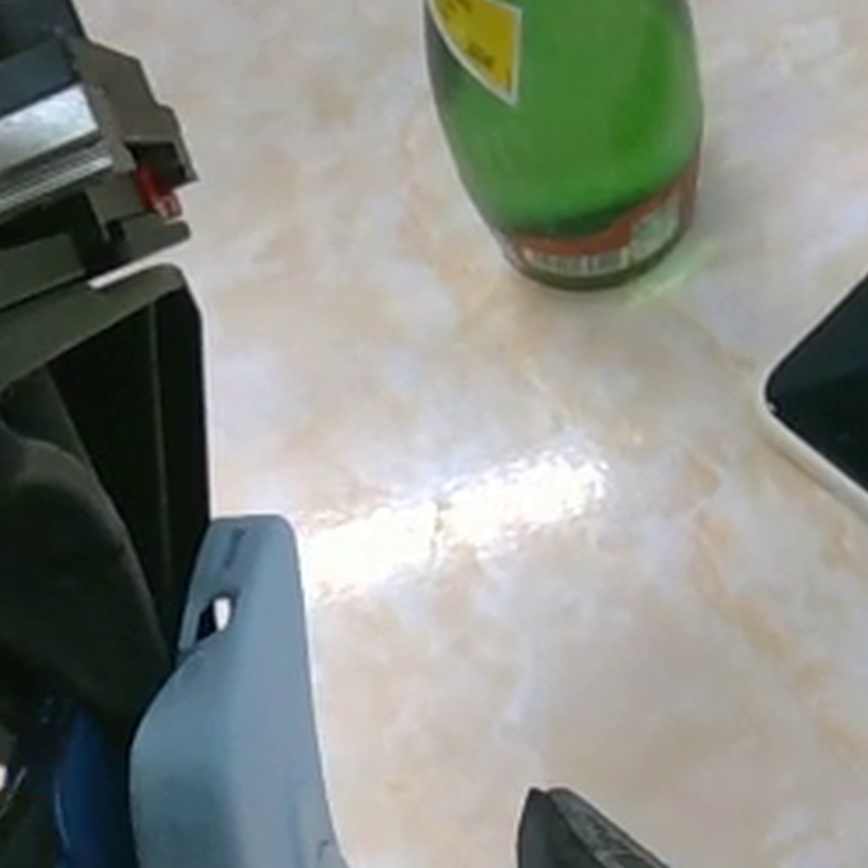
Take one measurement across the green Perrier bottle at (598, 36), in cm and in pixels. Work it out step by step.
Actual size ~ 6.6 cm
Edge pixels: (428, 36), (691, 36)
Apparent size = 691 - 428 = 263 px
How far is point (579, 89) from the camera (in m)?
0.328
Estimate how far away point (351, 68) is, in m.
0.465
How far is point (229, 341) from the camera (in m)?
0.446
